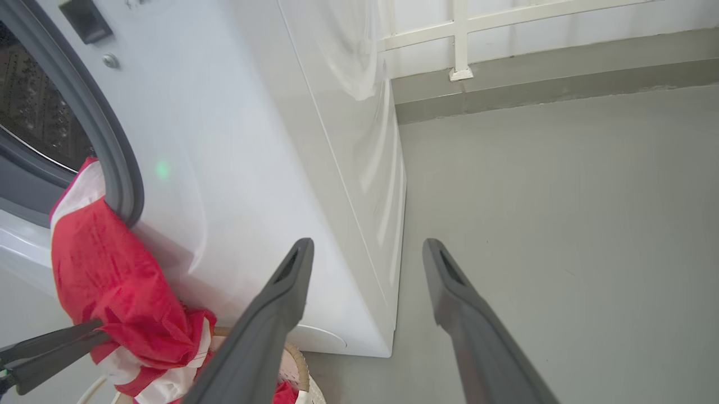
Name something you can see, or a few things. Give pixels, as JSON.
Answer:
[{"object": "grey rubber ring", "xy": [112, 151]}]

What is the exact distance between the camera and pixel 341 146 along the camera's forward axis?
249mm

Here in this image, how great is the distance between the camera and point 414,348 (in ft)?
1.501

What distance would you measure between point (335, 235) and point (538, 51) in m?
1.244

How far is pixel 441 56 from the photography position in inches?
40.35

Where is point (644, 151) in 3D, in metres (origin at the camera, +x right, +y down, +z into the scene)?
(0.696, -0.187, 0.635)

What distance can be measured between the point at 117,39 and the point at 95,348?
0.304 m

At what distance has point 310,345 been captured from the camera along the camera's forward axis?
431mm

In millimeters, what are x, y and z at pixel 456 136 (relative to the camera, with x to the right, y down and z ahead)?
(314, -293, 880)

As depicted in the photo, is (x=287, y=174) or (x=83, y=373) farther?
(x=83, y=373)

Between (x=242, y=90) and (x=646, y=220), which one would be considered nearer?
(x=242, y=90)

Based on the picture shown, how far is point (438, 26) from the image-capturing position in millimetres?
912

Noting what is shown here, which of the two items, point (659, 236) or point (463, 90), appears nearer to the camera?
point (659, 236)

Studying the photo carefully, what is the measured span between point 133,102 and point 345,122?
163mm

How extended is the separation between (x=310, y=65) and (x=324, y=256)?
0.496ft

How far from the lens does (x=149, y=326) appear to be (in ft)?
0.979

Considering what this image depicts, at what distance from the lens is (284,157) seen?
0.175 metres

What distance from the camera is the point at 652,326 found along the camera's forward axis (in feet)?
1.265
